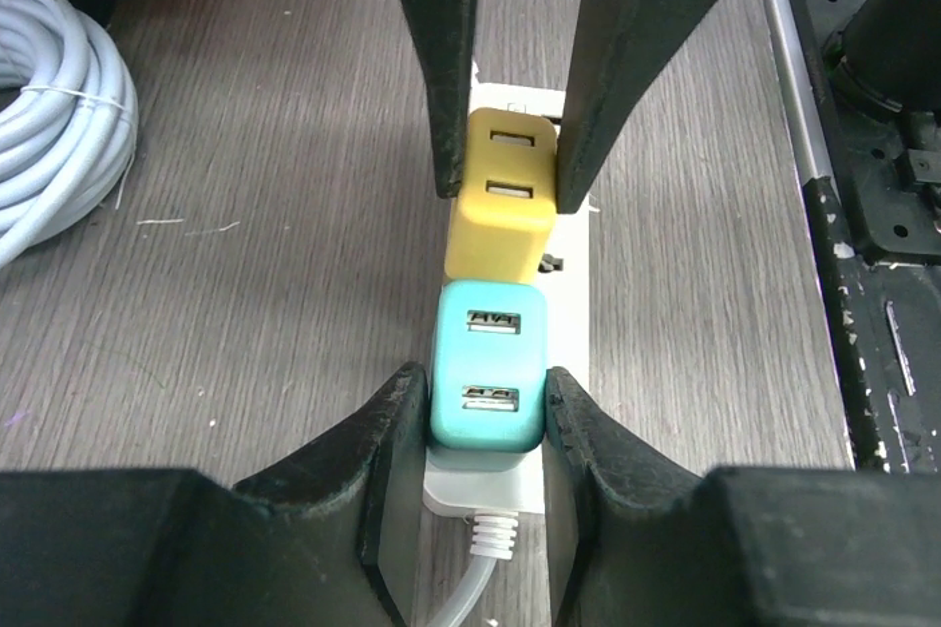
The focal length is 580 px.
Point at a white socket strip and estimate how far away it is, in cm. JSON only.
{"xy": [461, 492], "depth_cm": 14.8}
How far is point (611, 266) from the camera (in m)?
0.231
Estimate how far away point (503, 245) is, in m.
0.152
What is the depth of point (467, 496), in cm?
14.8
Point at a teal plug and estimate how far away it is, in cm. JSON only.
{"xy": [489, 362], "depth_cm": 12.8}
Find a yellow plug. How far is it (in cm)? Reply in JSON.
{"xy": [501, 226], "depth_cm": 14.7}
